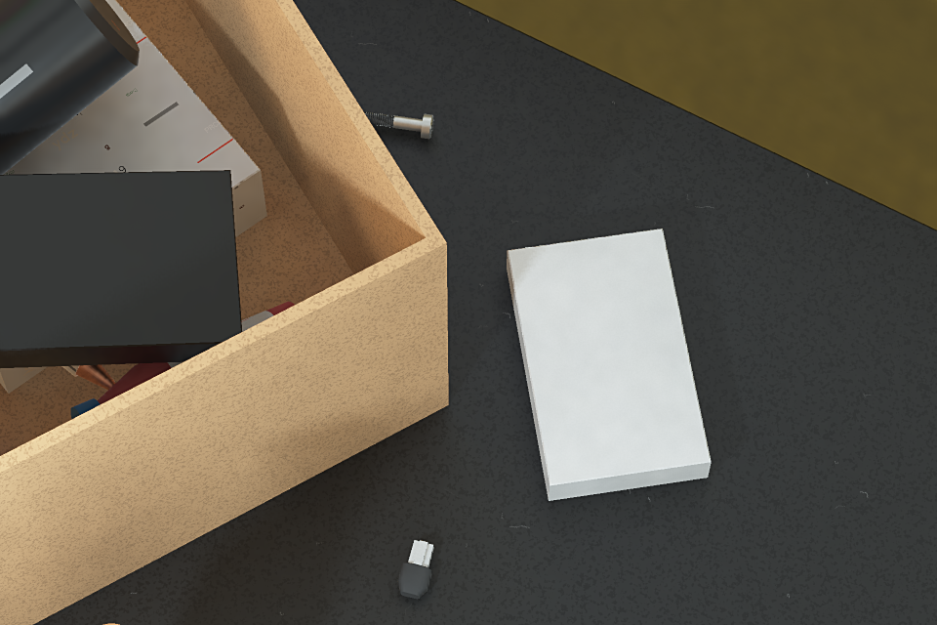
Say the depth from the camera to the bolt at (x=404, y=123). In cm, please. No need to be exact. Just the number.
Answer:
172
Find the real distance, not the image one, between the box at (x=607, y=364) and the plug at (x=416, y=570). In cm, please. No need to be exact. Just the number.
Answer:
17
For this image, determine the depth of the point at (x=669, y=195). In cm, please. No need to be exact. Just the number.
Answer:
171
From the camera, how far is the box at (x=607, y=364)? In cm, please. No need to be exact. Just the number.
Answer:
164
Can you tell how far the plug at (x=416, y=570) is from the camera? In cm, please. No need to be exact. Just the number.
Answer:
160
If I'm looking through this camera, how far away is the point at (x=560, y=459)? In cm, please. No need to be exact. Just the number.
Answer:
161
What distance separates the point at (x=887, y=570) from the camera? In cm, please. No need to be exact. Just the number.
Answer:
161
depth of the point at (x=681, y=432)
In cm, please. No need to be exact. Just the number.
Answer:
162
